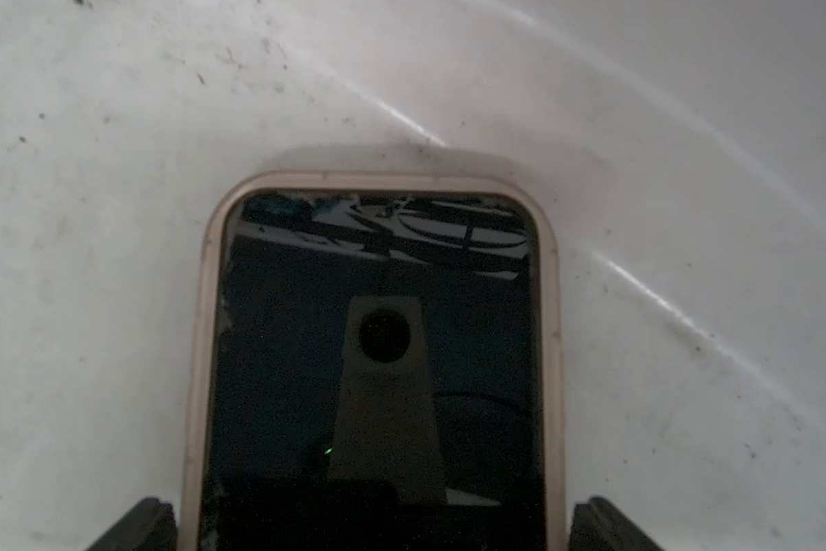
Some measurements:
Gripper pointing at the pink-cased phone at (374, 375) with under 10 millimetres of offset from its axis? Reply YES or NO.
NO.
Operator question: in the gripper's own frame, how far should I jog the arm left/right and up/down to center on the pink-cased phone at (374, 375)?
5 millimetres left, then 22 millimetres up.
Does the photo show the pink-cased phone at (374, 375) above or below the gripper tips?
Above.
